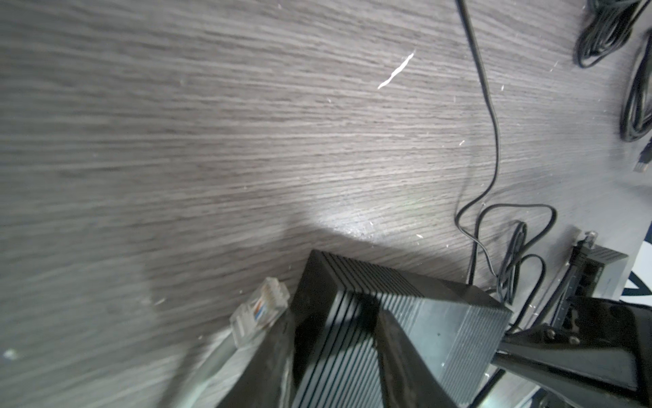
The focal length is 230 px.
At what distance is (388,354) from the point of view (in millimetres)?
73

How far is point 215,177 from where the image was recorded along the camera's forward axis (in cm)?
8.0

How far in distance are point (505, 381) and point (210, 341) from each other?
0.357 m

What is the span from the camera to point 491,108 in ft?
0.448

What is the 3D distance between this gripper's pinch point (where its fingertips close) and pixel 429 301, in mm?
49

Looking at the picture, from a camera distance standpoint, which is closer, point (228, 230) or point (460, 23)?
point (228, 230)

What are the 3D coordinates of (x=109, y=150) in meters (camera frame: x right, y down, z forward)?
(-0.065, -0.012, 0.066)

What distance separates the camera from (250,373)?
0.062 metres

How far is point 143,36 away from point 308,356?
0.354ft

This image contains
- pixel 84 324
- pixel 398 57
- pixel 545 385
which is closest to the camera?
pixel 84 324

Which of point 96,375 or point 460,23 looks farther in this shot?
point 460,23

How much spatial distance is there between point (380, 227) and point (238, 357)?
3.45 inches

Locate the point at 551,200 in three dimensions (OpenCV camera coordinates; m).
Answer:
(0.203, 0.004, 0.212)

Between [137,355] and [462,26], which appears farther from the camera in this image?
[462,26]

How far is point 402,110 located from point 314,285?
0.278 ft

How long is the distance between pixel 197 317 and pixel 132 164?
0.189 ft

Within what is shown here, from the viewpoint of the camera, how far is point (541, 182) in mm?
194

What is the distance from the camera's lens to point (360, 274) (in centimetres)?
10.2

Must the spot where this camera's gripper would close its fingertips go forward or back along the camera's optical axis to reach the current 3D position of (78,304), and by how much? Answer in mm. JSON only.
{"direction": "back", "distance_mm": 23}

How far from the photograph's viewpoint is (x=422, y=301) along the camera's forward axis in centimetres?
10.7

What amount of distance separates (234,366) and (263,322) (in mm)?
34

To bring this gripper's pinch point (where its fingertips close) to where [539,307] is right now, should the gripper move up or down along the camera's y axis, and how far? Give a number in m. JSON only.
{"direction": "down", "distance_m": 0.074}

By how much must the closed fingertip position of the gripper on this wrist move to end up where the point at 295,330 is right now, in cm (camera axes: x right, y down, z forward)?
(-1.5, 0.2, 0.1)

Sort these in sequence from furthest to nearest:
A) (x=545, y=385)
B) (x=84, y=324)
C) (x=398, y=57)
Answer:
(x=545, y=385) > (x=398, y=57) > (x=84, y=324)

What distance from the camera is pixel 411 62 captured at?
0.105 metres

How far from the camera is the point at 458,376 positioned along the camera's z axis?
0.432 feet

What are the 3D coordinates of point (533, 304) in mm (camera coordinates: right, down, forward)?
(226, 116, 258)
